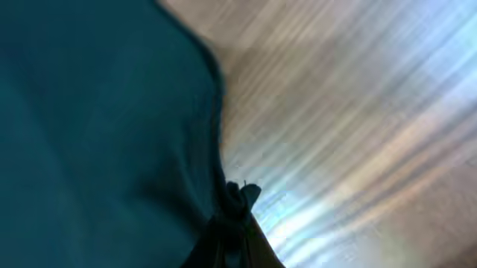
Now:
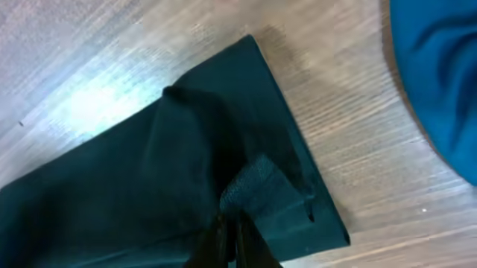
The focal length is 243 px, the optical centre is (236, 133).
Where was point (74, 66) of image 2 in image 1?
out of view
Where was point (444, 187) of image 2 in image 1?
out of view
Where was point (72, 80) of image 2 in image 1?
out of view
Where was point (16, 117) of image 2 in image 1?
out of view
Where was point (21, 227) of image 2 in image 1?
out of view
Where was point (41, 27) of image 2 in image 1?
out of view
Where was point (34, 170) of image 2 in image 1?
out of view
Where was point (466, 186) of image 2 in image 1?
out of view
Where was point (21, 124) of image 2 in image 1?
out of view
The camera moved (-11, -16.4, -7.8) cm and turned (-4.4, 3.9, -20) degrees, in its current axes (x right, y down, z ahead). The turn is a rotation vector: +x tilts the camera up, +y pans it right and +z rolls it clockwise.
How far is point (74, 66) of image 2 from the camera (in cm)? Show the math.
In image 1: out of view, so can't triangulate
Estimated depth ≈ 20.6 cm
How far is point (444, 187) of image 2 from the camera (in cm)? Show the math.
In image 1: out of view, so can't triangulate
Estimated depth ≈ 18.1 cm
